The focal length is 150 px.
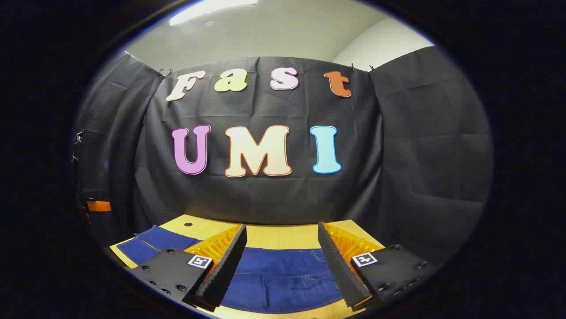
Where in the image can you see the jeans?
[283,275]

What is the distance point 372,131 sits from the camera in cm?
74.8

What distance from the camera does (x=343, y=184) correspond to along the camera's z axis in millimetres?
719

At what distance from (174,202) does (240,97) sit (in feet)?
2.617

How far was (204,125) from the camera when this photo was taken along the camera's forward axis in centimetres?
62.6

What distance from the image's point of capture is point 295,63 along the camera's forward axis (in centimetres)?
70.6

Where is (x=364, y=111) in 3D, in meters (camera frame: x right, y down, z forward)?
(0.517, -0.372, 0.742)

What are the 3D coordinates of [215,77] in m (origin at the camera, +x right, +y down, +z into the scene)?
(-0.439, -0.622, 0.668)

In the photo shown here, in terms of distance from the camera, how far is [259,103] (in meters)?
0.683

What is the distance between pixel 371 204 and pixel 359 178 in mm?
234

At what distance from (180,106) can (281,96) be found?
2.057 ft

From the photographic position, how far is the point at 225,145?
64.9 centimetres

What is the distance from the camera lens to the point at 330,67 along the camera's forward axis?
735 mm

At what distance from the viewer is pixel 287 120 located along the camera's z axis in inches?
26.97

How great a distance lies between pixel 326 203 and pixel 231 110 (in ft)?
2.485
